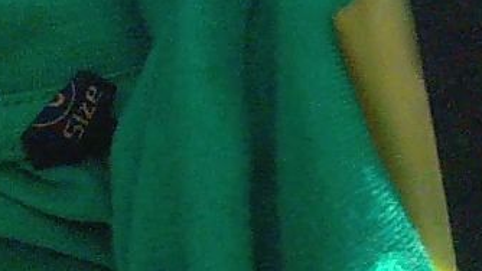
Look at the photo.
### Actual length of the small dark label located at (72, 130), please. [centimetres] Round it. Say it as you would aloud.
two centimetres

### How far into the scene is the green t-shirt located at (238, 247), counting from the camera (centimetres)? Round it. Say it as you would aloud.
seven centimetres

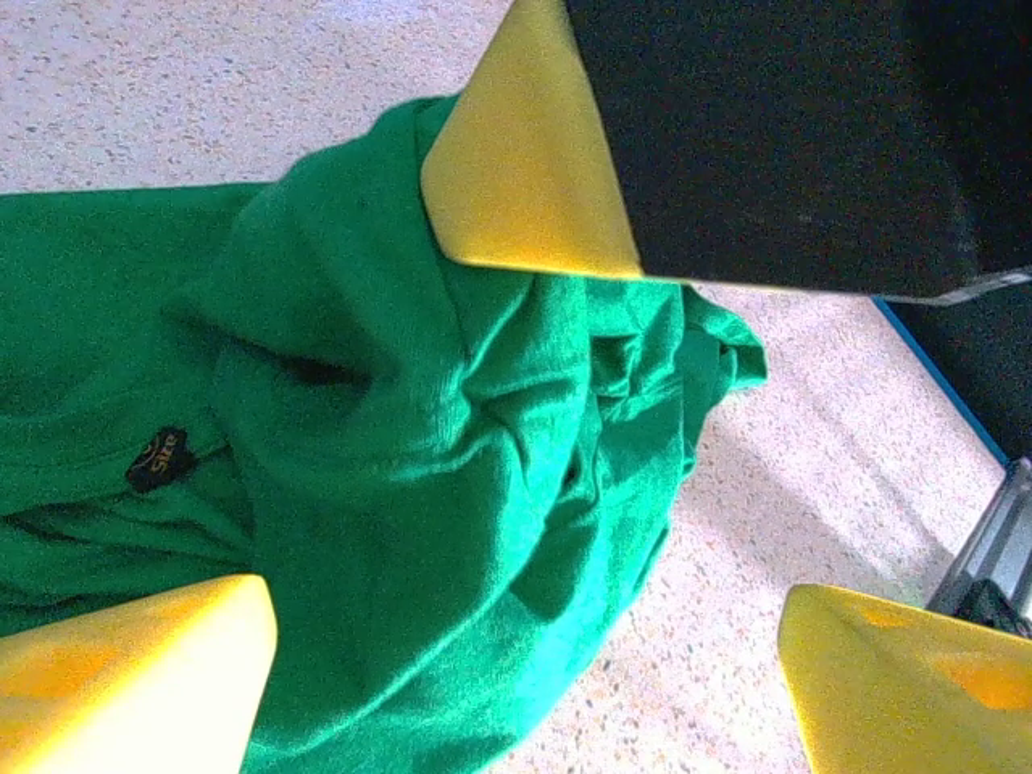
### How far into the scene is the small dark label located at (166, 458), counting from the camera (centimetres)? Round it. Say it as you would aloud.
eighteen centimetres

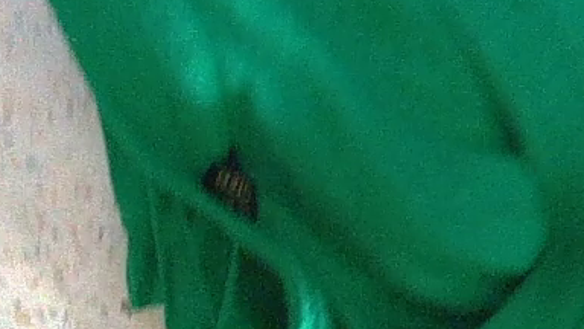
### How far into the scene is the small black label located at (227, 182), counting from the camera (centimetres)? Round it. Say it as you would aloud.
fifteen centimetres

